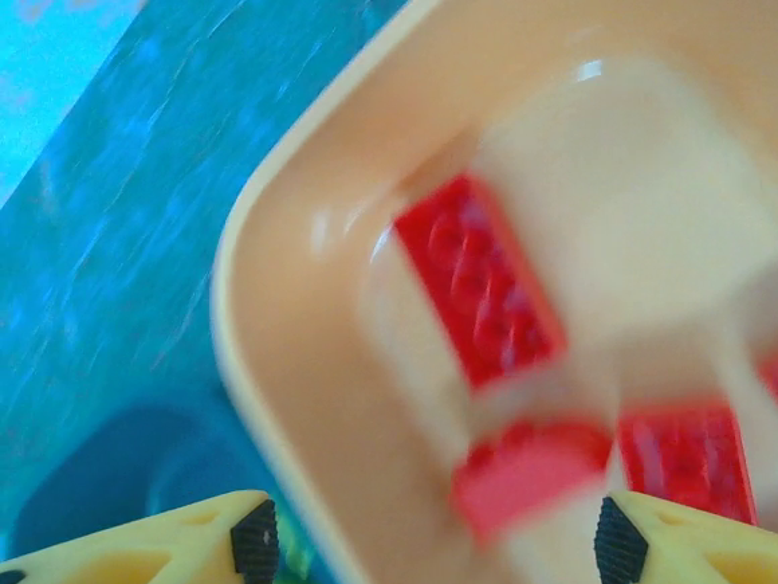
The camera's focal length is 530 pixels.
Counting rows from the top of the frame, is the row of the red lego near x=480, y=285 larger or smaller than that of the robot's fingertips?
Smaller.

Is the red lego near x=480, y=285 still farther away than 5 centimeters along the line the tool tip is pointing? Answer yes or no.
Yes.

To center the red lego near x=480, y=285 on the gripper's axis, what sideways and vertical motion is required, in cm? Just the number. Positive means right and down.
1.4, -1.0

